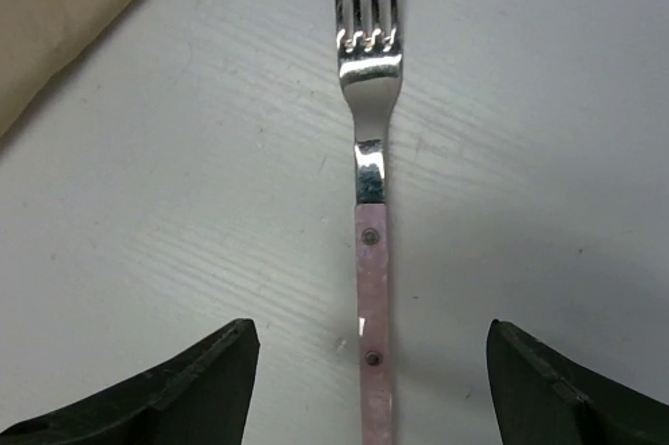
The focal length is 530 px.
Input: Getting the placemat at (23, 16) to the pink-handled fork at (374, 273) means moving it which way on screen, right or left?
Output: Right.
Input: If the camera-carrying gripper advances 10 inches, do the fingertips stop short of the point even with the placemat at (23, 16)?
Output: No.
